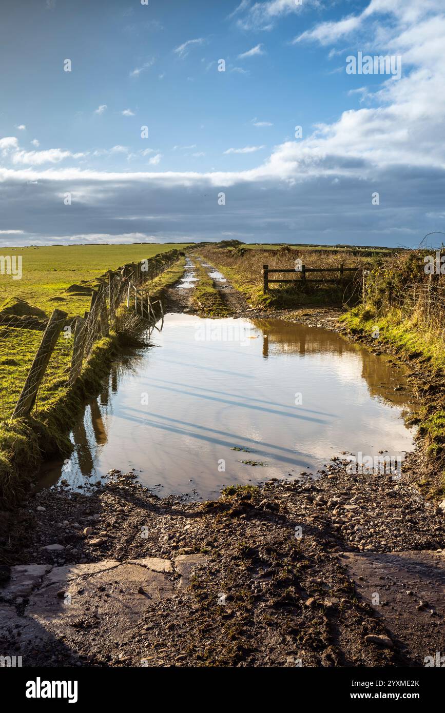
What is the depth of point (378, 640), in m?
3.791
